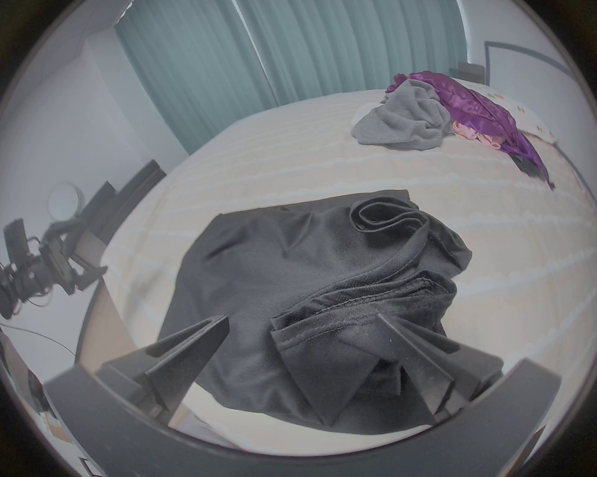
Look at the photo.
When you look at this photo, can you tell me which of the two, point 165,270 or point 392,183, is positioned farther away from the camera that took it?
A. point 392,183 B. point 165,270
B

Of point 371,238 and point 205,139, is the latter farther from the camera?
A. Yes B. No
A

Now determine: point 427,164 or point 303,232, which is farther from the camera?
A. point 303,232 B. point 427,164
B

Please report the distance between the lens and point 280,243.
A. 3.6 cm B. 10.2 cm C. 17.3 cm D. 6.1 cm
C

